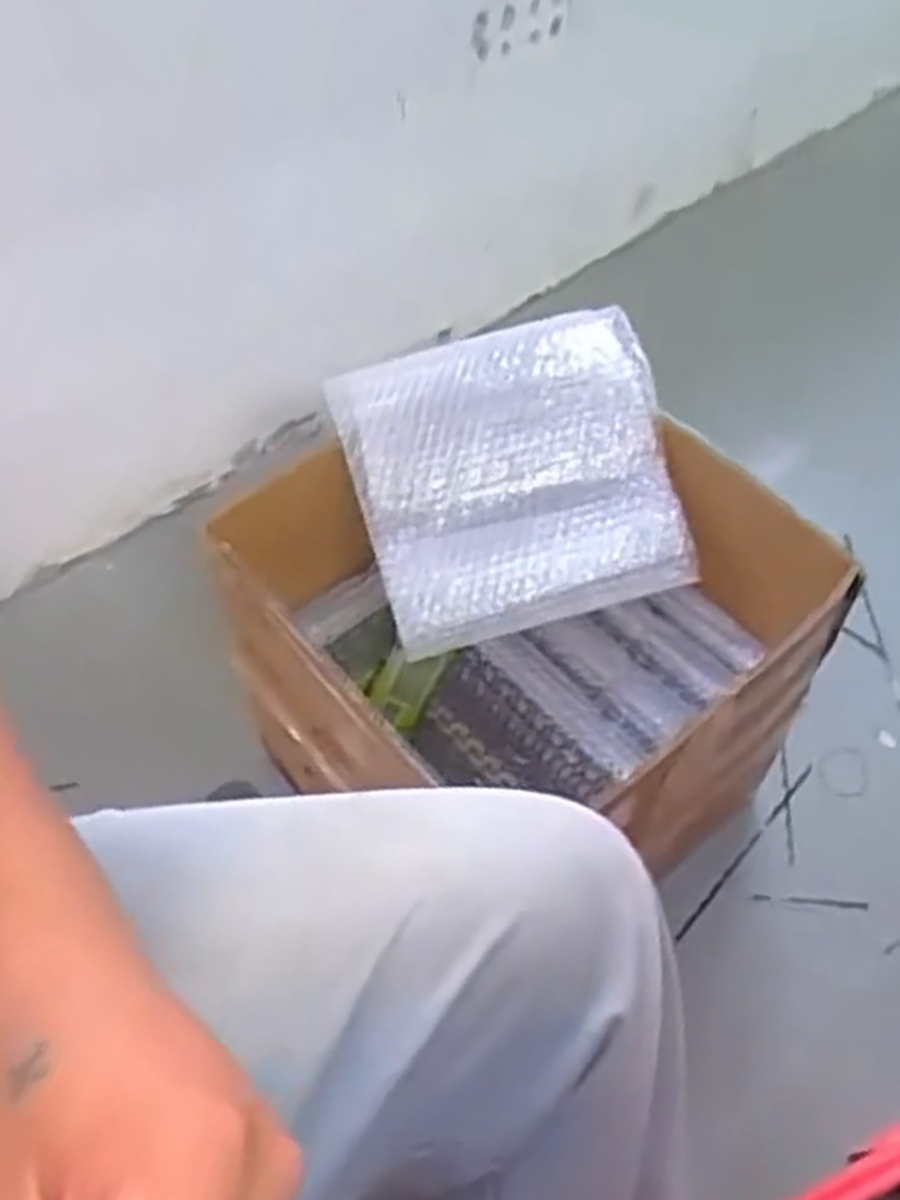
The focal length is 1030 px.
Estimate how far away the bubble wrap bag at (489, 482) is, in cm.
91.1
